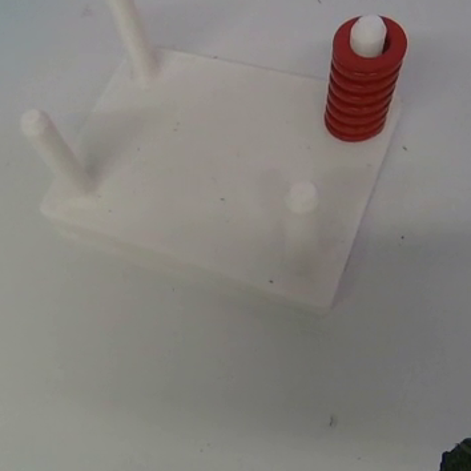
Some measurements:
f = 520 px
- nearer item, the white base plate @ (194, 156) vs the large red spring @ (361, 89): The large red spring.
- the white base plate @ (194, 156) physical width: 0.165 m.
